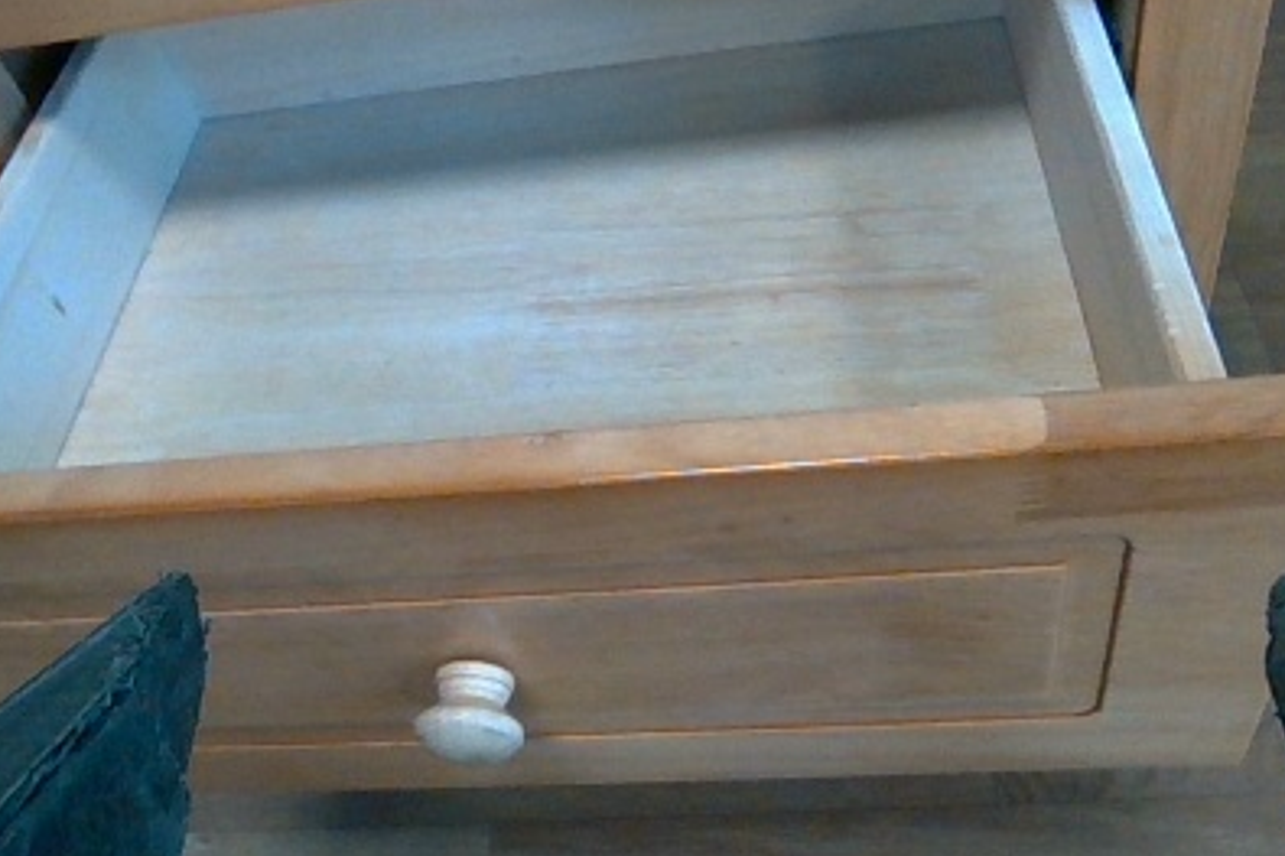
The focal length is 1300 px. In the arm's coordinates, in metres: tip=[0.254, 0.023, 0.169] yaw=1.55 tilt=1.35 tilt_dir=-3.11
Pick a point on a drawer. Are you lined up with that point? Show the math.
Drawer: pixel (541, 633)
Where the gripper would land, going straight down: below the image
Gap right in the image ≈ -0.057 m
Gap up in the image ≈ 0.107 m
Image right, in the arm's axes = (cos(yaw), sin(yaw)) = (cos(1.55), sin(1.55)) = (0.021, 1.000)
Image up, in the arm's axes = (-sin(yaw), cos(yaw)) = (-1.000, 0.021)
Move = gap right × image right + gap up × image up = -0.057 × (0.021, 1.000) + 0.107 × (-1.000, 0.021) = (-0.108, -0.055) m
New position = tip + move = (0.254, 0.023) + (-0.108, -0.055) = (0.146, -0.032) m
Length of the move = √((-0.108)² + (-0.055)²) = 0.121 m
Lined up (within 0.02 m)? 0.121 ≥ 0.02, so no
